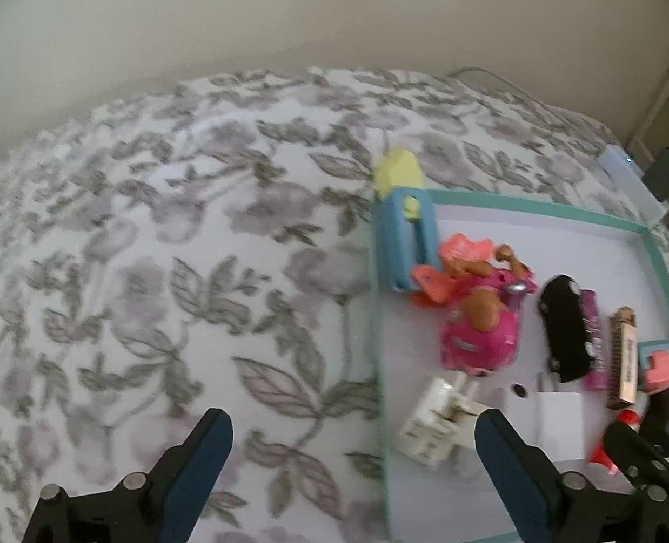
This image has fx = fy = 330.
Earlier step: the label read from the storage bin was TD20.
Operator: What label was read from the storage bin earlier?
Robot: TD20
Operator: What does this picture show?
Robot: A teal-rimmed white tray of small toys and odds and ends sits on a floral-patterned cloth, with dark gripper fingers at the bottom of the view.
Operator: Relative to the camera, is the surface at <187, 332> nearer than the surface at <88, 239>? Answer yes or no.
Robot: yes
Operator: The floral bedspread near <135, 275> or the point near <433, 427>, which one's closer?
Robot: the point near <433, 427>
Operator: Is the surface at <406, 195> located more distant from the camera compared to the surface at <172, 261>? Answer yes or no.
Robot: no
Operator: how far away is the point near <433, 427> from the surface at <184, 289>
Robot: 0.193 meters
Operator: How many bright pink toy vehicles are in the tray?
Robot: There is one bright pink toy vehicle.
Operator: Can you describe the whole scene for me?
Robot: A white cloth printed with grey flowers and leaves covers most of the view, with a plain pale wall behind it. On the right is a shallow white tray with a teal rim, holding a bright pink toy, a black object, a white blocky piece and other small items. Dark gripper fingers reach in from the bottom edge.
